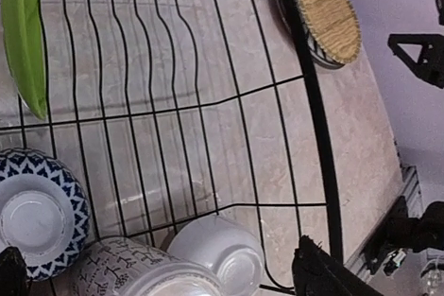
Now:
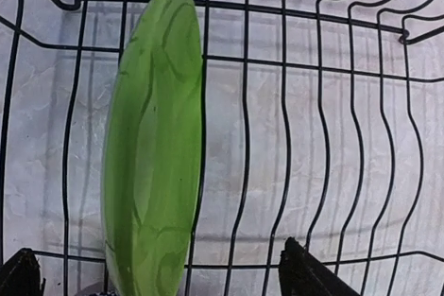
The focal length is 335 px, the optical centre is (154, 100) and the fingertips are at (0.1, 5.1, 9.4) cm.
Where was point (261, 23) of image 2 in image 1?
out of view
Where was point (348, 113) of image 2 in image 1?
[137, 23]
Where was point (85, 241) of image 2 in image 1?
out of view
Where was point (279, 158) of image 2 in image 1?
[94, 53]
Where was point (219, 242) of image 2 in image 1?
[67, 113]
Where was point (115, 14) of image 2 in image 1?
out of view
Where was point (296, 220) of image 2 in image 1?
[117, 93]
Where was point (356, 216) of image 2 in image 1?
[159, 87]
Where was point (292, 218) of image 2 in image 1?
[113, 92]
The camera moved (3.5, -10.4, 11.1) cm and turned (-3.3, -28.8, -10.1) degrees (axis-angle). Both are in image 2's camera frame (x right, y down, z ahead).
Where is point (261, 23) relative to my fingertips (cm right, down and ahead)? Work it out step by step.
In image 1: out of view, so can't triangulate
Depth by eye: about 22.9 cm
Right of the camera: about 7.7 cm
Down from the camera: about -5.6 cm
Offset = (right, down, depth) - fingertips = (7.7, -5.6, 22.9) - (0.1, 5.1, 9.4) = (7.6, -10.7, 13.5) cm
Would closing now pinch that exact spot? no
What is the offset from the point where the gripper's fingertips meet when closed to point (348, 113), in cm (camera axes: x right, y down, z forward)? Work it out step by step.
In image 1: (137, 23)
Lens distortion: large, but it has little effect on this depth
Corrected for the turn = (137, 23) rotated by (3.3, 28.8, 10.1) degrees = (336, 6)
Shift in y = 6 - 113 = -107 px
Pixels from centre = 6 - 100 = -94 px
Depth = (focal length * move down - pixels from centre * move ahead) / shift = (335 * (-10.4) - (-94) * 11.1) / (-107) = (-3484 - (-1043.4)) / (-107) = -2440.6 / (-107) = 22.8 cm
Right of the camera: about 14.9 cm
Down from the camera: about 1.0 cm
Offset = (right, down, depth) - fingertips = (14.9, 1.0, 22.8) - (0.1, 5.1, 9.4) = (14.8, -4.1, 13.4) cm
Would closing now pinch that exact spot? no
